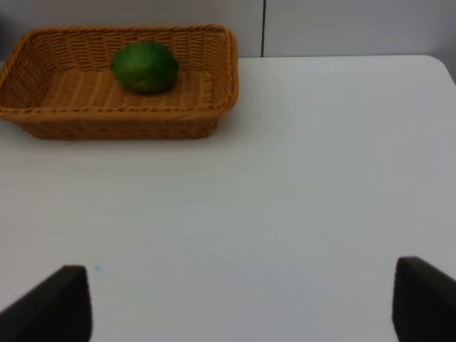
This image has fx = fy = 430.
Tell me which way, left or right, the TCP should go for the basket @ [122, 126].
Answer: Left.
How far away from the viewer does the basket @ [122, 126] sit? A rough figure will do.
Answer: Approx. 524 mm.
